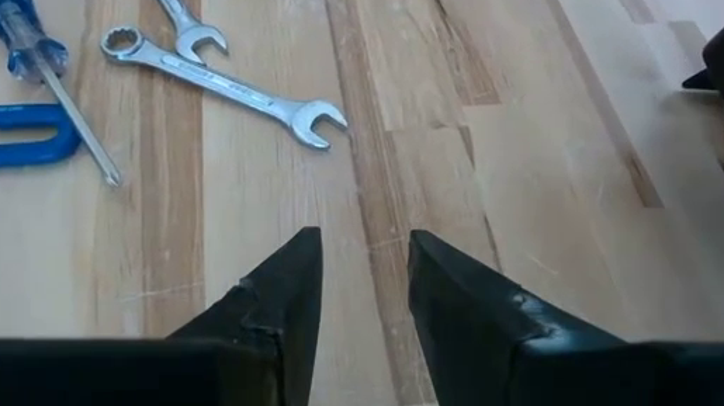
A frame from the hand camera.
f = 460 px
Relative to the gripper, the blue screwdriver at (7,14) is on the left.
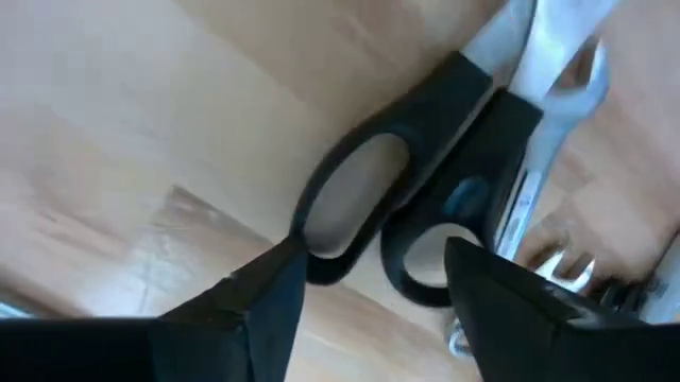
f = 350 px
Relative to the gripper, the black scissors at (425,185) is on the right.
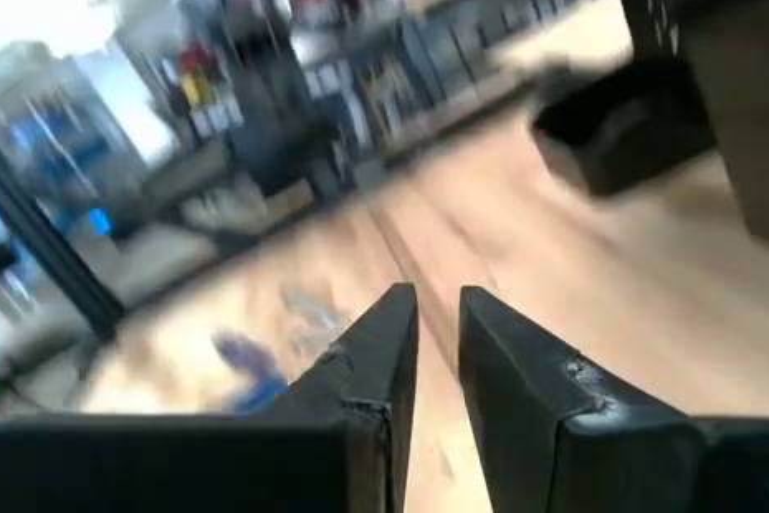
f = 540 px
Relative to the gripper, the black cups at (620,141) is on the right.
